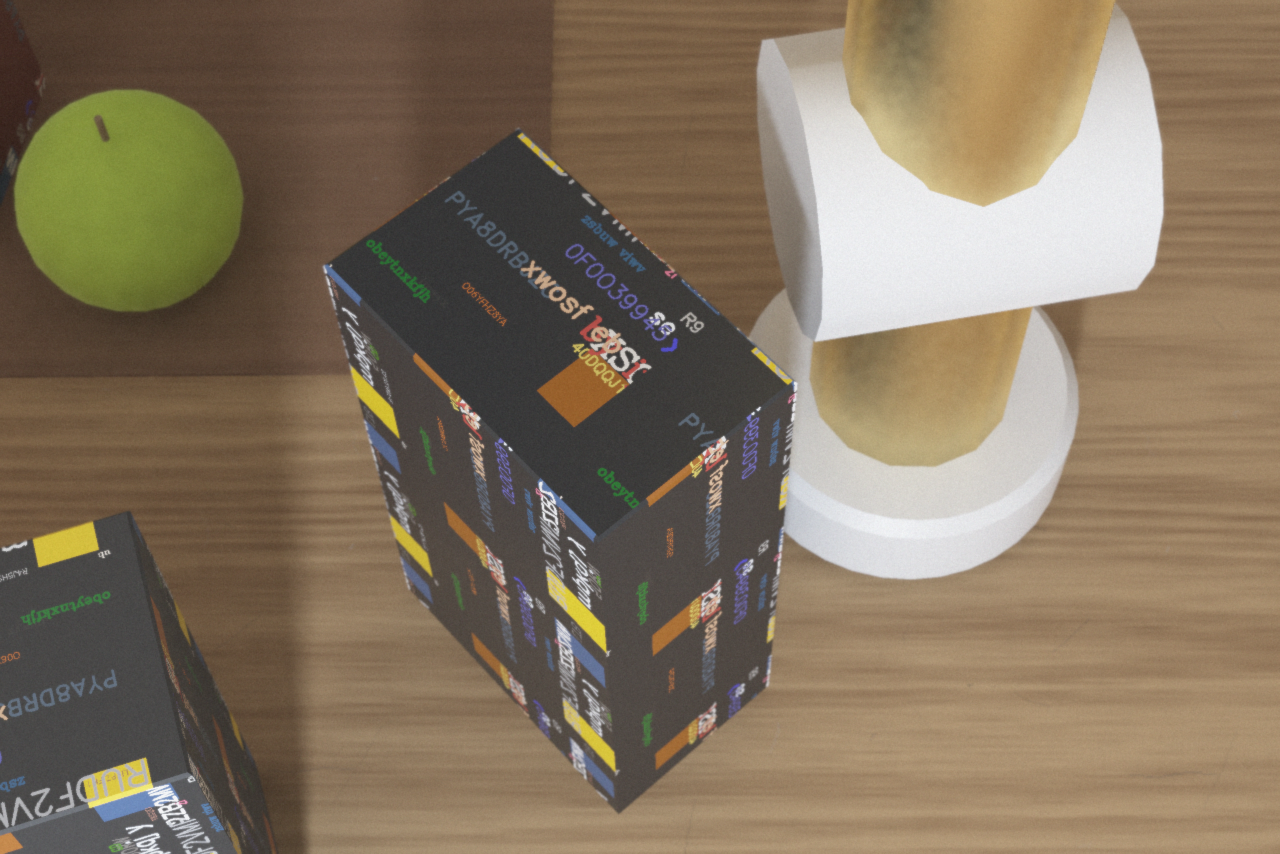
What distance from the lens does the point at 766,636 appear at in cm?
58.4

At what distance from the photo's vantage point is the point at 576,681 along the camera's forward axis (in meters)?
0.54

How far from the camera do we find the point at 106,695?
44.7 cm

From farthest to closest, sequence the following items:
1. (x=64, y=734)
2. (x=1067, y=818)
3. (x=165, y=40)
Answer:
1. (x=165, y=40)
2. (x=1067, y=818)
3. (x=64, y=734)

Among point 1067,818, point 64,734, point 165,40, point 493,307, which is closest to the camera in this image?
point 64,734

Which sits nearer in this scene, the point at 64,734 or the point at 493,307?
the point at 64,734

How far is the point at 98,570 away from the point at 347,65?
0.32m

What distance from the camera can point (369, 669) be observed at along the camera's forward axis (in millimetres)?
625

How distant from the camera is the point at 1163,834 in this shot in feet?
1.96

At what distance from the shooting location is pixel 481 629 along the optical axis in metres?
0.59

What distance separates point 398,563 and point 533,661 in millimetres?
91

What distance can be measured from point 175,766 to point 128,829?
2.4cm

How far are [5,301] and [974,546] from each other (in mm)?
324

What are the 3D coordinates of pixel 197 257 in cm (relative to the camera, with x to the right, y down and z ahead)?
(-13.8, -5.3, 65.3)

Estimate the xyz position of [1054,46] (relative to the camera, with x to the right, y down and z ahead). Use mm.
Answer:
(90, -82, 455)

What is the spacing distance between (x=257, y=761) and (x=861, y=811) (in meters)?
0.18

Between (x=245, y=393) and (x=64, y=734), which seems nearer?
(x=64, y=734)

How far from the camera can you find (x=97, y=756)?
44.1cm

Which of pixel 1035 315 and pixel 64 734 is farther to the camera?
pixel 1035 315

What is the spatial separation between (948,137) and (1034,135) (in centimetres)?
2.0

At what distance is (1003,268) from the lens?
20.20 inches

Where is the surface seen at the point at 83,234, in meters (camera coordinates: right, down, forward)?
(-0.169, -0.058, 0.638)

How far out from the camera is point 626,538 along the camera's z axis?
0.46 m
